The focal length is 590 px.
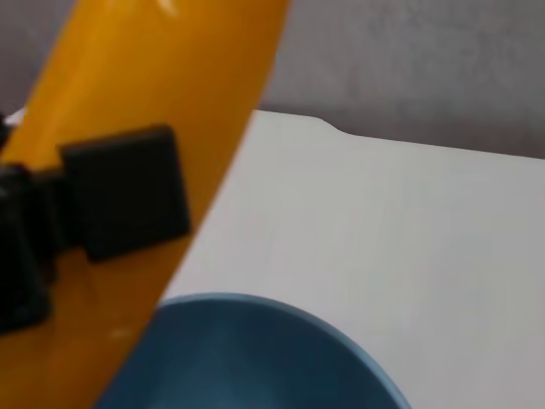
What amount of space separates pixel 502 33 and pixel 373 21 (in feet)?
0.331

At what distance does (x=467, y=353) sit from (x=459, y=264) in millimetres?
69

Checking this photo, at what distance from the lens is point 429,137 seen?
20.99 inches

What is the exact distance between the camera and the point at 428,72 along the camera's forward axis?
493 mm

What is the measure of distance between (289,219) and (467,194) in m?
0.136

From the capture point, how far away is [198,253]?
44.9 centimetres

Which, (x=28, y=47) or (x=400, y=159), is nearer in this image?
(x=400, y=159)

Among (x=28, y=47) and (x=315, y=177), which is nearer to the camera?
(x=315, y=177)

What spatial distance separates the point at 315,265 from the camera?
0.421 metres

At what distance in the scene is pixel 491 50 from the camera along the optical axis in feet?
1.496

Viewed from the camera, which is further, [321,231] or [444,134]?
[444,134]

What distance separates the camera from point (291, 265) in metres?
0.425

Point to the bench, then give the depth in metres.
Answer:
(434, 235), 0.425 metres

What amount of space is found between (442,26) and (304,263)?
21.4cm

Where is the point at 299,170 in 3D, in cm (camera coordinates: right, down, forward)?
(2.3, -3.0, 50.8)

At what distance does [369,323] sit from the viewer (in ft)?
1.236

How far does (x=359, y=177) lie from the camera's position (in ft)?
1.597

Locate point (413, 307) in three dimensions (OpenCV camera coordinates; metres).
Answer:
(0.090, 0.066, 0.380)
